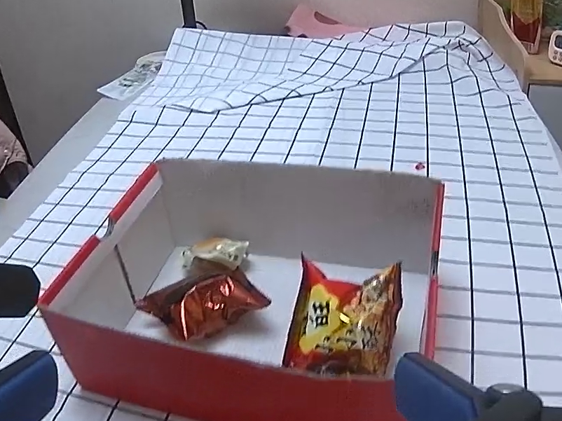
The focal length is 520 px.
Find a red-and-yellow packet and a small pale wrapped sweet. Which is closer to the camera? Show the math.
Red-and-yellow packet: at (344, 318), depth ≈ 37.6 cm
Small pale wrapped sweet: at (214, 251), depth ≈ 50.5 cm
Compare the depths: 37.6 < 50.5
Closer: red-and-yellow packet
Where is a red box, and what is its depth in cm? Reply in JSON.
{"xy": [239, 388], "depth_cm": 33.0}
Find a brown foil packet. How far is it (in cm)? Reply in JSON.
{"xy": [207, 304], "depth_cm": 43.8}
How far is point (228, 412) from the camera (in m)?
0.363
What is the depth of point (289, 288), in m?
0.498
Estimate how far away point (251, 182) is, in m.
0.494
